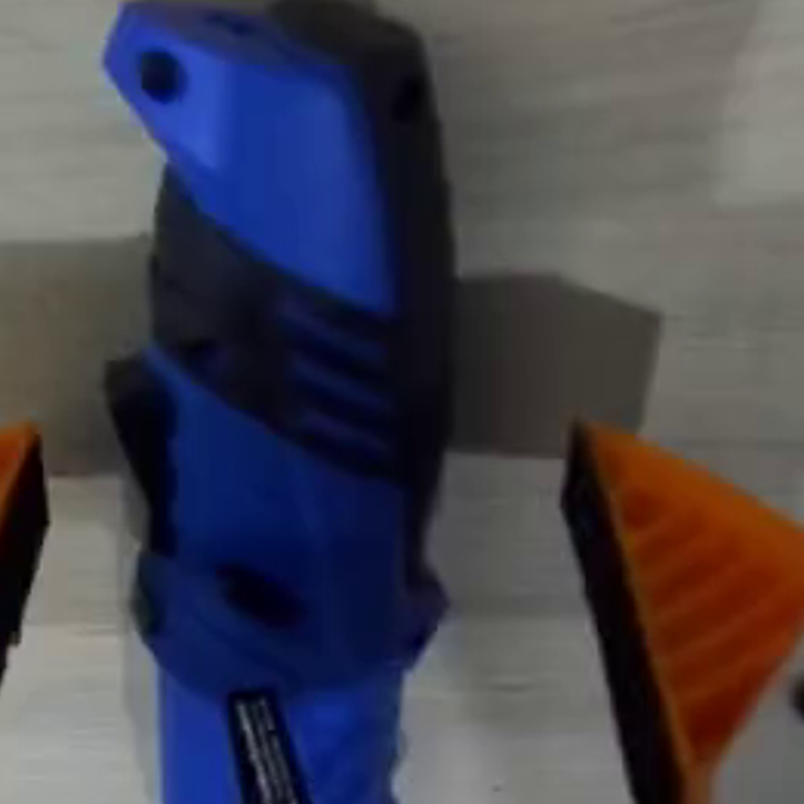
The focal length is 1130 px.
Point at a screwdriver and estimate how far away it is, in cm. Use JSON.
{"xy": [281, 269], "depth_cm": 15.6}
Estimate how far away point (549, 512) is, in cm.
22.4
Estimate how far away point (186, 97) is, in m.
0.15
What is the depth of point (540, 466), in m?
0.22
